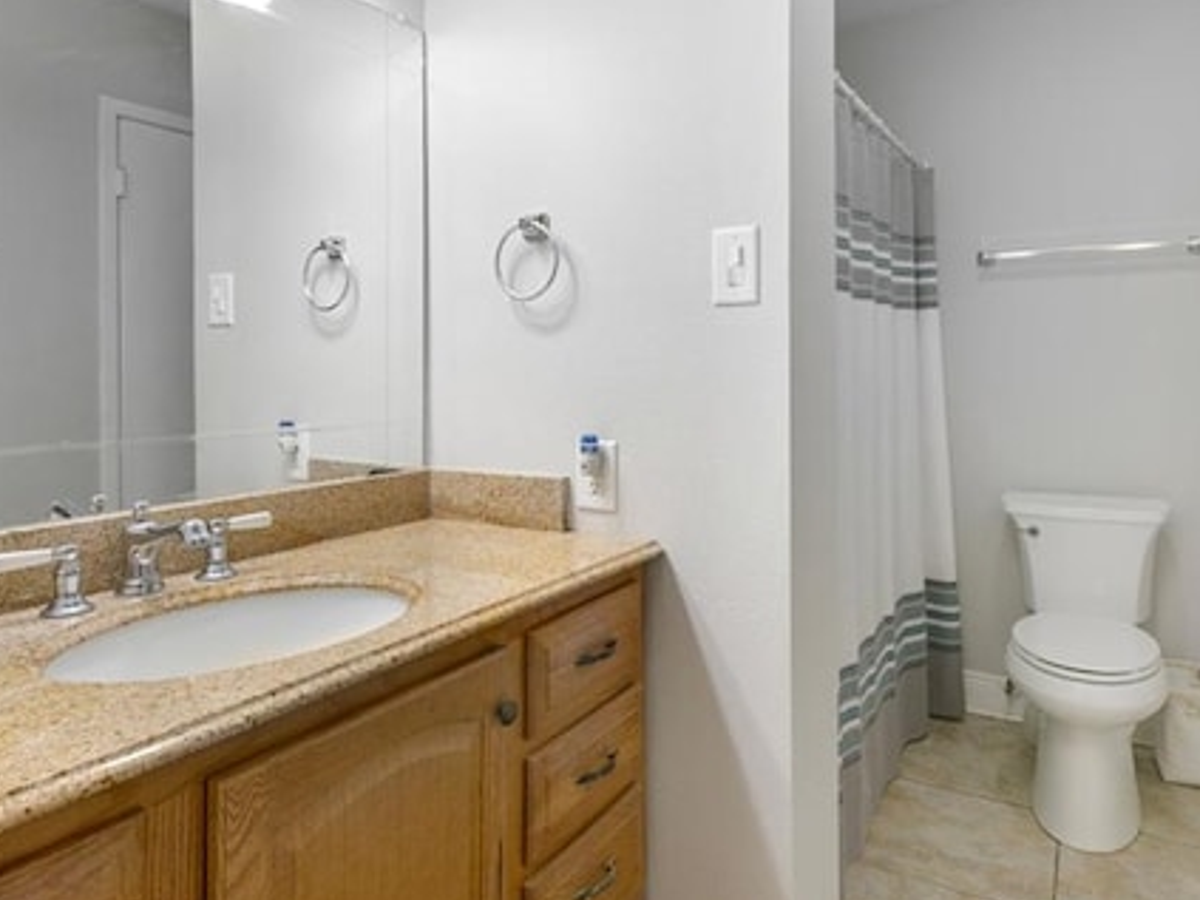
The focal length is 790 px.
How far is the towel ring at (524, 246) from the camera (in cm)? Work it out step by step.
Opposite edges: (529, 213), (529, 305)
True size ≈ 17.6 cm
Size in pixels = 305 − 213 = 92 px
Distance = focal length × true size / size in pixels = 790 × 17.6 / 92 = 151.1 cm
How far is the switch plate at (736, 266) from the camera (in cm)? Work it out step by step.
Opposite edges: (736, 225), (736, 306)
True size ≈ 13.5 cm
Size in pixels = 306 − 225 = 81 px
Distance = focal length × true size / size in pixels = 790 × 13.5 / 81 = 131.7 cm
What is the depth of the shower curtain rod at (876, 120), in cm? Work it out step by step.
Opposite edges: (833, 72), (927, 169)
True size ≈ 33.4 cm
Size in pixels = √((927 − 833)² + (169 − 72)²) = 135 px
Distance = focal length × true size / size in pixels = 790 × 33.4 / 135 = 195.5 cm
